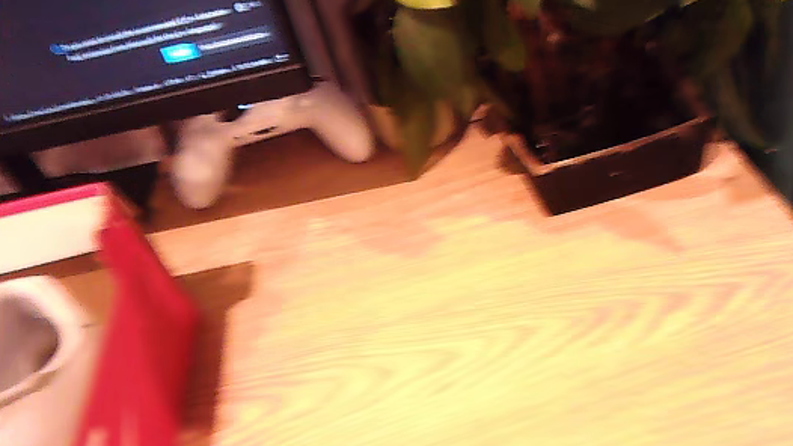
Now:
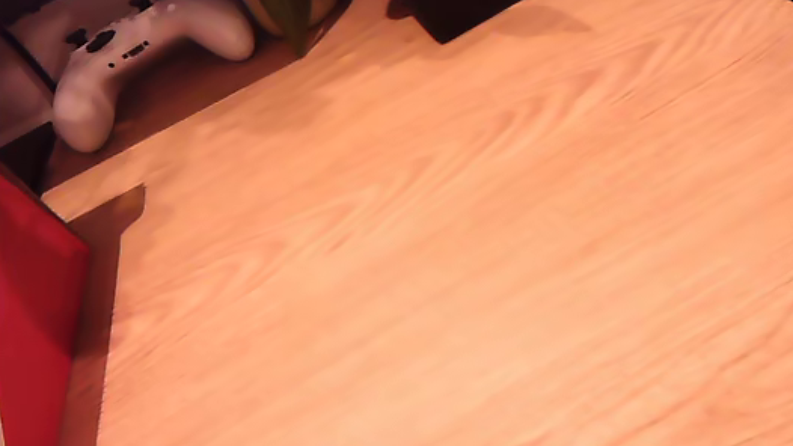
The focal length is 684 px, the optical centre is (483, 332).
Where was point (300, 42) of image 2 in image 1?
[416, 165]
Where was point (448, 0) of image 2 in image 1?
[566, 188]
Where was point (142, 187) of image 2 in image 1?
[250, 265]
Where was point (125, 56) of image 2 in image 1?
[252, 134]
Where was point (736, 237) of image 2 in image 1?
out of view
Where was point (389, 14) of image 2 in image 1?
[499, 166]
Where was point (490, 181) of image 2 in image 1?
[585, 372]
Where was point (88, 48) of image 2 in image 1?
[218, 118]
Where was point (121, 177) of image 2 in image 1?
[229, 246]
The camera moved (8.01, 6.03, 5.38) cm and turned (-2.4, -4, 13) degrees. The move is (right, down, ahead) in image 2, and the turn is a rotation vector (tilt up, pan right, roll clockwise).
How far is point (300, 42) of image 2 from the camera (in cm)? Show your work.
In image 1: (416, 165)
Lens distortion: small
Corrected for the turn = (416, 165) rotated by (2.4, 4, -13) degrees = (424, 150)
Disparity in x = 424 - 300 = 124 px
Pixels from centre = 424 - 483 = -59 px
Depth = (focal length * move right - pixels from centre * move ahead) / disparity = (684 * 8.01 - (-59) * 5.38) / 124 = (5478.84 - (-317.42)) / 124 = 5796.26 / 124 = 46.7 cm
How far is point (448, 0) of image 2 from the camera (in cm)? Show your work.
In image 1: (566, 188)
Lens distortion: small
Corrected for the turn = (566, 188) rotated by (2.4, 4, -13) degrees = (577, 136)
Disparity in y = 136 - 0 = 136 px
Pixels from centre = 136 - 332 = -196 px
Depth = (focal length * move down - pixels from centre * move ahead) / disparity = (684 * 6.03 - (-196) * 5.38) / 136 = (4124.52 - (-1054.48)) / 136 = 5179 / 136 = 38.1 cm
